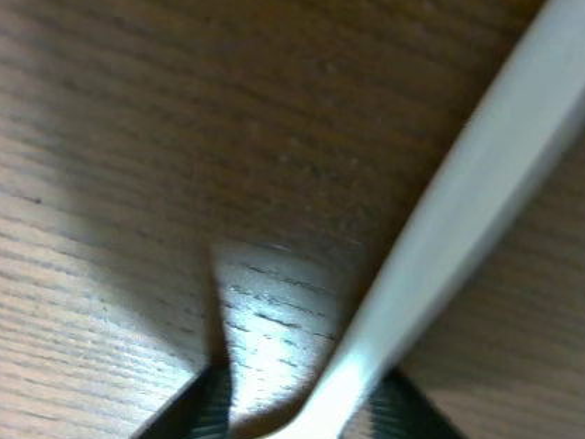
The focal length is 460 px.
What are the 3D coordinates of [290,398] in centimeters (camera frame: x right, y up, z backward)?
(0.0, -3.8, -9.7)

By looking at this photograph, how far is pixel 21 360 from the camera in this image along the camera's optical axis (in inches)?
3.65

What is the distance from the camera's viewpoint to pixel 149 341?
0.090m

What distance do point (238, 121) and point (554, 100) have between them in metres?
0.046

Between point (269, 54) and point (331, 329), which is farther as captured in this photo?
point (331, 329)

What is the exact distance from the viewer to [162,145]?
7.0 centimetres

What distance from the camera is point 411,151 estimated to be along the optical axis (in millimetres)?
71

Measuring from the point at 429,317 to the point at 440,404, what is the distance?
25 millimetres

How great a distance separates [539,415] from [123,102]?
106 mm

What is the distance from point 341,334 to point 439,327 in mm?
19

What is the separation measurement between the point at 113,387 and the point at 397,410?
0.199 ft

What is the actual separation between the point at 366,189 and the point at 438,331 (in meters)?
0.034

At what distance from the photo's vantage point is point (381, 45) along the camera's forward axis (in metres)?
0.063

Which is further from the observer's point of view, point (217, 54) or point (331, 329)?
point (331, 329)

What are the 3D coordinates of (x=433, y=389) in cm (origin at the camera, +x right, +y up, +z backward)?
(3.0, -3.6, -9.6)

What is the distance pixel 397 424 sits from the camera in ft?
0.215

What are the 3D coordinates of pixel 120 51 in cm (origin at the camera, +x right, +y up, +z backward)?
(-2.4, 2.3, -6.4)

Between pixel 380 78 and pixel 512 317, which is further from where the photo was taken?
pixel 512 317

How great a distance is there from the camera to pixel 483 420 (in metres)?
0.101

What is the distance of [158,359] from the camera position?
0.092 metres

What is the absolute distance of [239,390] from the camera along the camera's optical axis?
0.315ft
